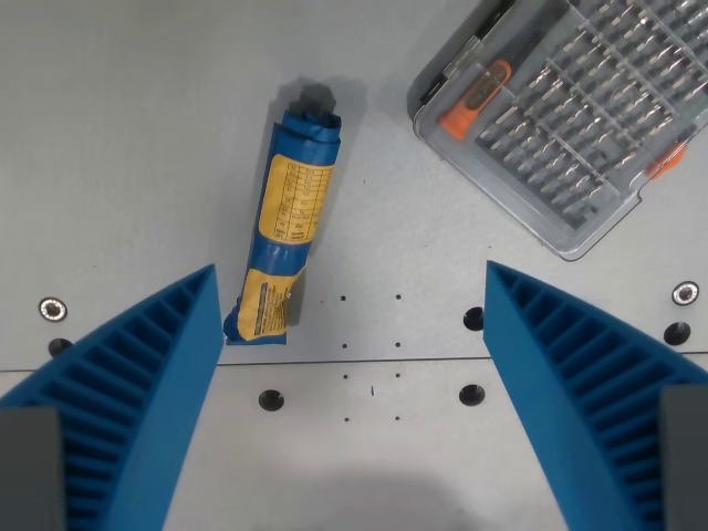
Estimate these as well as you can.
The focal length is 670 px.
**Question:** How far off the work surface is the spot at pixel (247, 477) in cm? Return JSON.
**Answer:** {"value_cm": 0.0}

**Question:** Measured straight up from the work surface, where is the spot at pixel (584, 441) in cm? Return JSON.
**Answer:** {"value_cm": 30.4}

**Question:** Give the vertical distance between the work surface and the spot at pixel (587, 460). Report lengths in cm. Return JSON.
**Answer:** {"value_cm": 30.5}

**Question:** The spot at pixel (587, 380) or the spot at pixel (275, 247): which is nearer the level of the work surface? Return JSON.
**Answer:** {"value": "spot at pixel (275, 247)"}

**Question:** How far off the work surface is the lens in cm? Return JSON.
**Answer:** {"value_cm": 38.4}

